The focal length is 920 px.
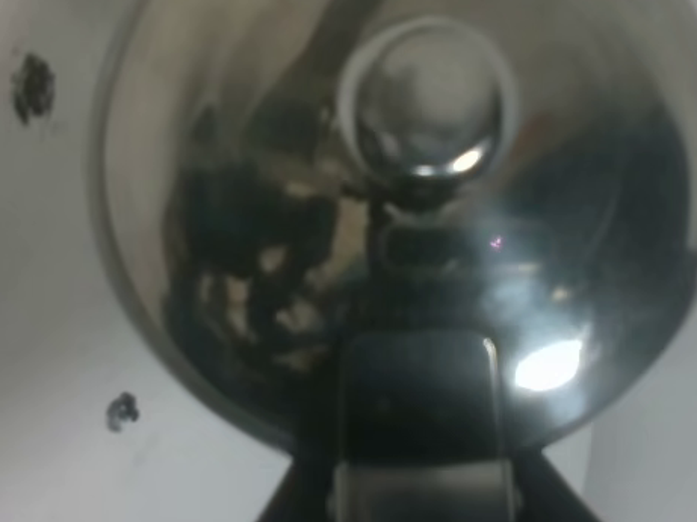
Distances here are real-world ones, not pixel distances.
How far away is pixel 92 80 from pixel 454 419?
0.112 metres

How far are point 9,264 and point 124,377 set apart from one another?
1.81 inches

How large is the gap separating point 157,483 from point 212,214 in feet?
0.454

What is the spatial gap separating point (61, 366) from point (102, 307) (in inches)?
0.59

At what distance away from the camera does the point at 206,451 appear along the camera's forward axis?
0.250 meters

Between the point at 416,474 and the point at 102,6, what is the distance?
0.118 meters

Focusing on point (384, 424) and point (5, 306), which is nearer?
point (384, 424)

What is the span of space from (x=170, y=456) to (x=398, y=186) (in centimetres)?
14.5

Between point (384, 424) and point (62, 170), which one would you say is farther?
point (62, 170)

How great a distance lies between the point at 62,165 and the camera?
0.183 meters

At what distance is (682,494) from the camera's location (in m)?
0.603

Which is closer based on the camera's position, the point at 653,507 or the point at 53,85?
the point at 53,85

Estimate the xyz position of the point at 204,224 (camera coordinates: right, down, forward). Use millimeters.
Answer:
(-18, -5, 118)

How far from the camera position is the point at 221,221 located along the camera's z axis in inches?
4.63

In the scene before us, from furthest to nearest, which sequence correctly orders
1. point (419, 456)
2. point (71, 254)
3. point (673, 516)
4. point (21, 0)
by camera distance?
point (673, 516)
point (71, 254)
point (21, 0)
point (419, 456)

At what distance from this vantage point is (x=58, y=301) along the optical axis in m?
0.192

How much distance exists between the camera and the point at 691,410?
579 millimetres

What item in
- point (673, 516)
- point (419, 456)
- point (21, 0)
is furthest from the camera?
point (673, 516)

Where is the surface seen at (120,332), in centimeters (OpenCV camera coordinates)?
(-5.1, 1.6, 21.0)

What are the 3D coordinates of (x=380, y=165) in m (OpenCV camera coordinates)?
(0.004, -0.012, 0.116)

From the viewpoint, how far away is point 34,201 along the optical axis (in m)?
0.180

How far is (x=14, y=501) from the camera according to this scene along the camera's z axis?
19.9 cm

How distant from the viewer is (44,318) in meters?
0.191
